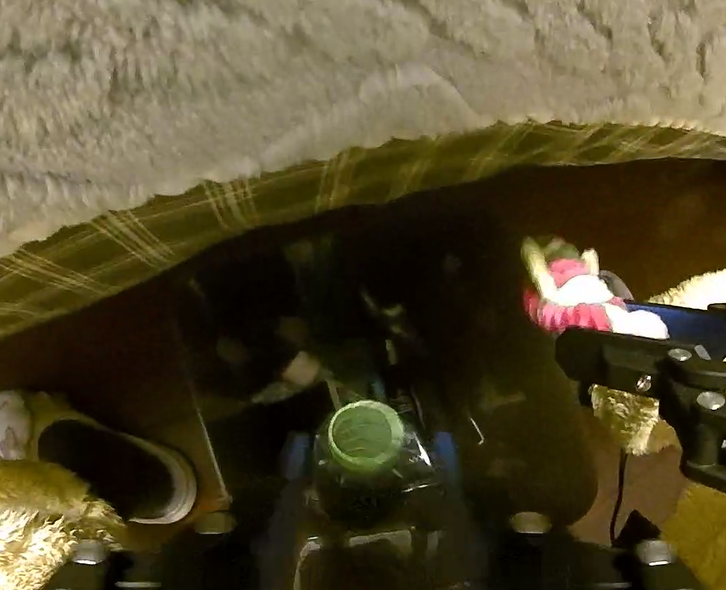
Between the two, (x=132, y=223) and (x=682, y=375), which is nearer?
(x=682, y=375)

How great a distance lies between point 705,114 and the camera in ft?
0.478

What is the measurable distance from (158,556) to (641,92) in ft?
0.643

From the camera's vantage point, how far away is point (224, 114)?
84 mm

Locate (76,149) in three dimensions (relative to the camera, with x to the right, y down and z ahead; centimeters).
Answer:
(-5.8, -3.1, 7.1)

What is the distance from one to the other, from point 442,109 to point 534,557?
0.109 metres

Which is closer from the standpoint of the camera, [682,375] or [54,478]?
[682,375]

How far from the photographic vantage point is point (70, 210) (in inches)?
3.28

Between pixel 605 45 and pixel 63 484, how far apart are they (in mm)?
357

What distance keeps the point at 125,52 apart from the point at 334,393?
365 millimetres

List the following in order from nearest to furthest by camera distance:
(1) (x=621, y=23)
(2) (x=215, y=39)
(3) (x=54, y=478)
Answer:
(2) (x=215, y=39), (1) (x=621, y=23), (3) (x=54, y=478)

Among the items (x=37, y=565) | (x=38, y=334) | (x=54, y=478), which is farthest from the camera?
(x=38, y=334)

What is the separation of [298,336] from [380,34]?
1.144ft

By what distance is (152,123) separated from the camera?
3.00 inches

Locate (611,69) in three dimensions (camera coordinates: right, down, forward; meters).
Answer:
(0.077, -0.074, 0.107)

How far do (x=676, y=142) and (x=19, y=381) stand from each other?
588 mm

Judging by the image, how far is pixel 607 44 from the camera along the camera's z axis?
3.76 inches

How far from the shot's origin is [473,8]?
78mm

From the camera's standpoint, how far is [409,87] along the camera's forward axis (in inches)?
3.82

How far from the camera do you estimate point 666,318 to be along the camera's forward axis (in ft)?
0.438

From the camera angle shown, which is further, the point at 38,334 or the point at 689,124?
the point at 38,334

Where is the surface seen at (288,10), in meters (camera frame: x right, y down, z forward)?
(-0.014, -0.052, 0.066)

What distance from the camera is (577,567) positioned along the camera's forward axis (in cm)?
6.0
